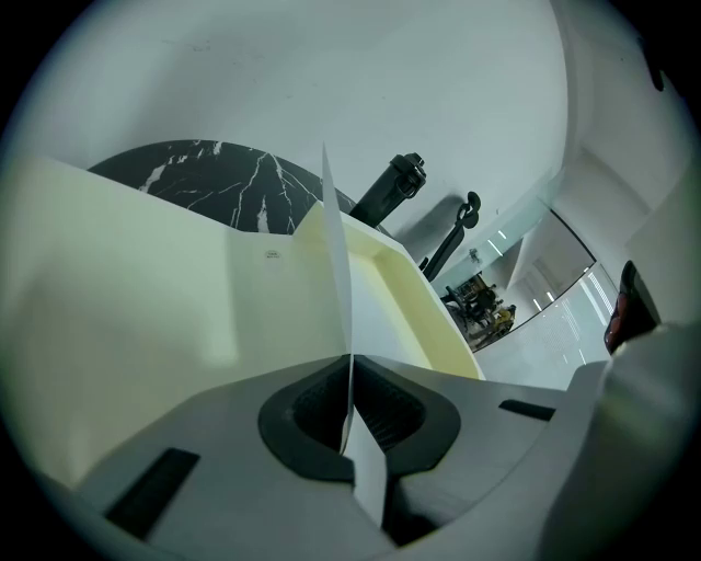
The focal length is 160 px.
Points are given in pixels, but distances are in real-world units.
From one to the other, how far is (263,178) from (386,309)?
0.313 metres

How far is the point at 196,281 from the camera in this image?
96 millimetres

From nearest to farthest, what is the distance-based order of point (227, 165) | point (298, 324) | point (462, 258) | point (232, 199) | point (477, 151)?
1. point (298, 324)
2. point (232, 199)
3. point (227, 165)
4. point (477, 151)
5. point (462, 258)

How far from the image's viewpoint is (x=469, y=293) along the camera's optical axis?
13.312 feet

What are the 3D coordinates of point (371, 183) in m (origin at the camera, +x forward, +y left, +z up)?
(0.705, -0.098, 0.456)

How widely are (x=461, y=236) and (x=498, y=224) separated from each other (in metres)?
0.816

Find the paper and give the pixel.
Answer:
(338, 275)

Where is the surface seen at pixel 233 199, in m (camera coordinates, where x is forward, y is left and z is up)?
(0.170, 0.147, 0.102)

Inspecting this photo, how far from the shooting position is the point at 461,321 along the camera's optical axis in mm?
4149

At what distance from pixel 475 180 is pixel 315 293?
4.137 ft

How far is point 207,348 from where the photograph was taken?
0.080 metres

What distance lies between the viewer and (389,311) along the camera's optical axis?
0.262 meters

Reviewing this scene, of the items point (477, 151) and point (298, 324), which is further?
point (477, 151)

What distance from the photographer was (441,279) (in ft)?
5.356

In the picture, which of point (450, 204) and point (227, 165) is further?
point (450, 204)

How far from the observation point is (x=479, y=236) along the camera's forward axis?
4.593 ft

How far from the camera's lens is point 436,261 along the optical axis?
86.0 cm

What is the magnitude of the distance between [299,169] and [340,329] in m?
0.453
